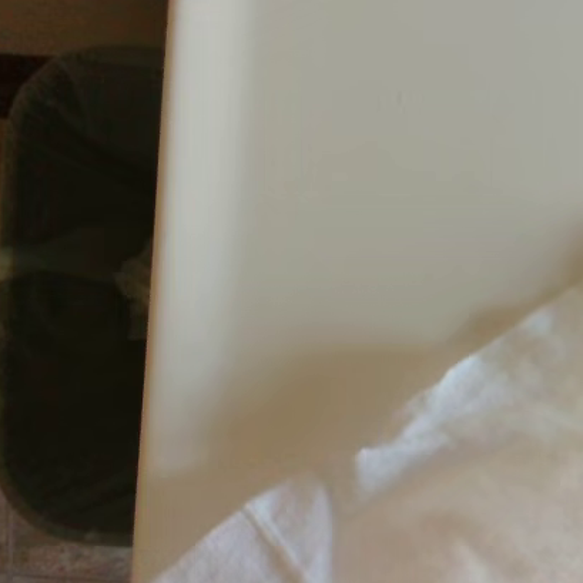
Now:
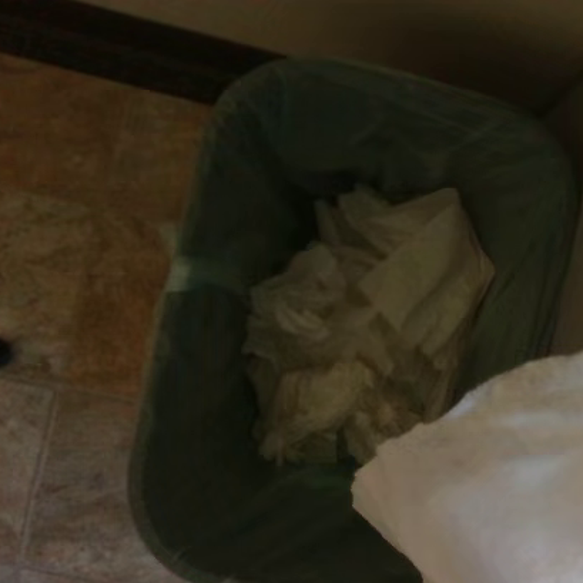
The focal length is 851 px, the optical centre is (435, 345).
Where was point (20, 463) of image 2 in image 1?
out of view
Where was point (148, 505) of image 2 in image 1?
[12, 476]
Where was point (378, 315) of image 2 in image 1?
hidden
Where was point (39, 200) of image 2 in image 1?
out of view
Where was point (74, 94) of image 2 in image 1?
out of view
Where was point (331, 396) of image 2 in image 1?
hidden
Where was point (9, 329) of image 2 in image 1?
out of view
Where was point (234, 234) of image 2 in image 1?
[70, 224]
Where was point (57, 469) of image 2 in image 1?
hidden
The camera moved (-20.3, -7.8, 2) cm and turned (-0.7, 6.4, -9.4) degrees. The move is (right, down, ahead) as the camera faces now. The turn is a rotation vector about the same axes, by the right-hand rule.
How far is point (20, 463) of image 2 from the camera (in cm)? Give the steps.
In image 1: out of view, so can't triangulate
Depth: about 94.7 cm
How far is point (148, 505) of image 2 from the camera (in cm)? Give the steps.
In image 1: (12, 476)
Lens distortion: small
With the camera's turn undone = (12, 476) rotated by (0.7, -6.4, 9.4) degrees = (-129, 390)
Shift in x = -129 - 148 = -277 px
Pixels from centre = -129 - 435 = -564 px
Depth = (focal length * move right - pixels from centre * move ahead) / shift = (851 * (-20.3) - (-564) * 2) / (-277) = (-17275.3 - (-1128)) / (-277) = -16147.3 / (-277) = 58.3 cm
